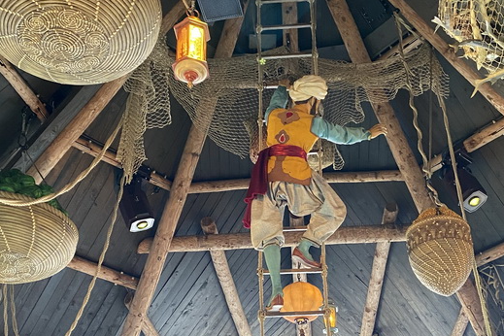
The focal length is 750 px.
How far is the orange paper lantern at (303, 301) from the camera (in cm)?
530.9
